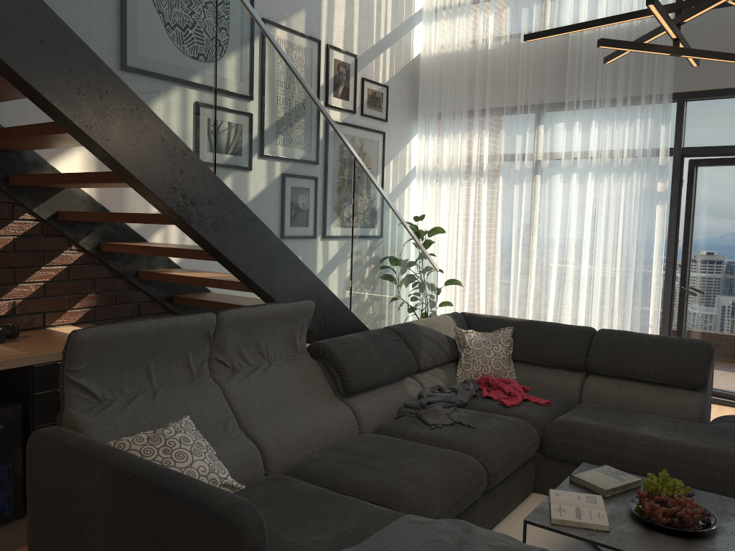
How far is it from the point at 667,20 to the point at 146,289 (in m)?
3.16

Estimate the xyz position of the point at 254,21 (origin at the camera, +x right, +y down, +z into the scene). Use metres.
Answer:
(-0.53, -1.19, 2.99)

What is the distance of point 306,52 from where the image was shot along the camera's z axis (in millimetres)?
4981

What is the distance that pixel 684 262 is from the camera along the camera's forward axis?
212 inches

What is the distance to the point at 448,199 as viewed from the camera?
6135 mm

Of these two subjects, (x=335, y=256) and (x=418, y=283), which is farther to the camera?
(x=418, y=283)

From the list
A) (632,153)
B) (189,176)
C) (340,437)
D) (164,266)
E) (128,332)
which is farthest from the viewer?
(632,153)

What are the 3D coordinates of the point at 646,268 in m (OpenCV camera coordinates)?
(2.25, -0.06, 5.14)

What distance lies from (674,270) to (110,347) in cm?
456

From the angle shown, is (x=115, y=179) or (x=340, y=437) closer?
(x=115, y=179)

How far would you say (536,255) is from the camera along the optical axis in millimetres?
5646

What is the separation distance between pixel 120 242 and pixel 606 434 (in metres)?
2.83

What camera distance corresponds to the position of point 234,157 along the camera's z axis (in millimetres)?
2948

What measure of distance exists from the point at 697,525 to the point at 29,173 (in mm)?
3409

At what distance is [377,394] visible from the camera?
10.9ft

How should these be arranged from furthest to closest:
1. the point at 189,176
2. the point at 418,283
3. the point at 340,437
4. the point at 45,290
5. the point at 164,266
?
the point at 418,283, the point at 164,266, the point at 45,290, the point at 340,437, the point at 189,176

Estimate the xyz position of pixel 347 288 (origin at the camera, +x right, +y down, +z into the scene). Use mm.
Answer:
(-116, 74, 3737)

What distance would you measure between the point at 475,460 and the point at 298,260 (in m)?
1.33

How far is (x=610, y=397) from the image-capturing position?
12.1ft

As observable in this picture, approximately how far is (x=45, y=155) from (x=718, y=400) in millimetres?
5239

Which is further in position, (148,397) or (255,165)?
(255,165)

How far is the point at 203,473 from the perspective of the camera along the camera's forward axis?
7.12ft

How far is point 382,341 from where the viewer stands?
3.54m
